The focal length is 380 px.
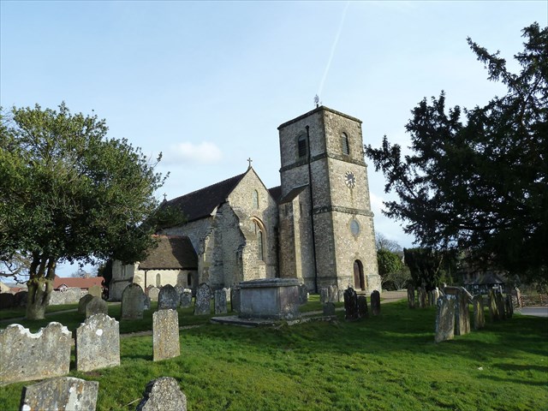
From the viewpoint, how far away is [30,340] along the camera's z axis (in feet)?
22.4

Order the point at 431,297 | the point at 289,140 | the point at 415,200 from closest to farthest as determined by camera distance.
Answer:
the point at 415,200 → the point at 431,297 → the point at 289,140

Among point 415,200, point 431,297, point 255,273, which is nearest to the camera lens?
point 415,200

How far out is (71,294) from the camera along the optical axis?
28.5 meters

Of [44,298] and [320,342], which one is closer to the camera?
[320,342]

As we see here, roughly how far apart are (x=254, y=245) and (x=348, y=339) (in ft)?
50.8

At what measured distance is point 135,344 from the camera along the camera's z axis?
8.96 meters

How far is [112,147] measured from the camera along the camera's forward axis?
50.2 ft

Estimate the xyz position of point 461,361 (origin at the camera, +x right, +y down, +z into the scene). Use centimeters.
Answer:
(441, 369, 898)

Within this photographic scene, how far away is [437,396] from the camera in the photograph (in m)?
6.54

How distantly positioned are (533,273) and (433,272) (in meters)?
7.34

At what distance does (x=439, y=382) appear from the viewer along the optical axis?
721 centimetres

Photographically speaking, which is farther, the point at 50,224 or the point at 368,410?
the point at 50,224

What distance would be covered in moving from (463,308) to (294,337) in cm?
575

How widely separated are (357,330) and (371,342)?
1433 millimetres

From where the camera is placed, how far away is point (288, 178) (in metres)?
30.2

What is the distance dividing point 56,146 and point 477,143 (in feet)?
48.6

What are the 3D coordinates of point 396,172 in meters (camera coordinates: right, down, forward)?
(4.87, -1.31, 15.11)

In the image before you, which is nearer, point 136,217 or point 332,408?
point 332,408

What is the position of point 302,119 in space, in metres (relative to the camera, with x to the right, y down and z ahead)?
(2.24, -6.71, 29.70)

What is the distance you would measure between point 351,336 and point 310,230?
55.5ft

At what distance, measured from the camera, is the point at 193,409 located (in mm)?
5578

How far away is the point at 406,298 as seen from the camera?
73.4 feet
